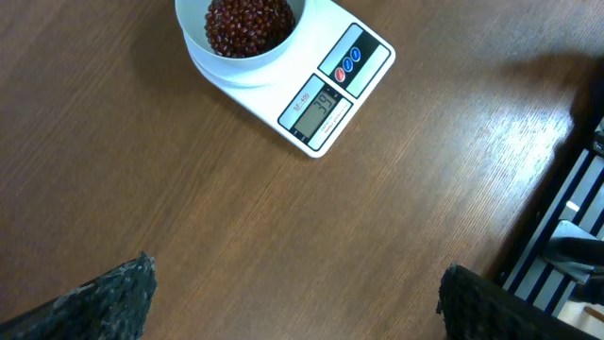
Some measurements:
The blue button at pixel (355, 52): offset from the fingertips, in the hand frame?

Right: 5.8cm, up: 4.1cm, forward: 29.0cm

